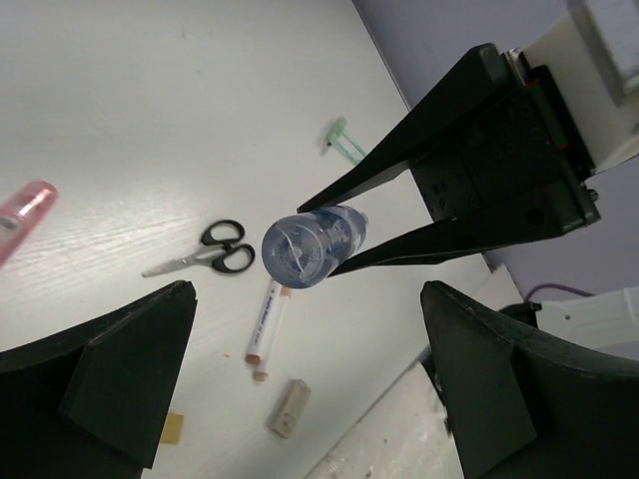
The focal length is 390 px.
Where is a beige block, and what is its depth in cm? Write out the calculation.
Location: (287, 407)
Endpoints: (277, 434), (302, 381)
Apparent size = sqrt((302 - 277)^2 + (434 - 381)^2) = 59 px
Actual size ≈ 5.6 cm
Distance from the camera = focal length * actual size / apparent size = 390 * 5.6 / 59 = 37.0 cm
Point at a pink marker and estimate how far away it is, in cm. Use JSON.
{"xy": [25, 212], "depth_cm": 29.2}
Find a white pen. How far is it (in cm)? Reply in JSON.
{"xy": [267, 319], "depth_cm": 40.5}
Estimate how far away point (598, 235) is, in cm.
69.2
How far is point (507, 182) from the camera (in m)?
0.175
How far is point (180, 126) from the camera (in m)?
0.421
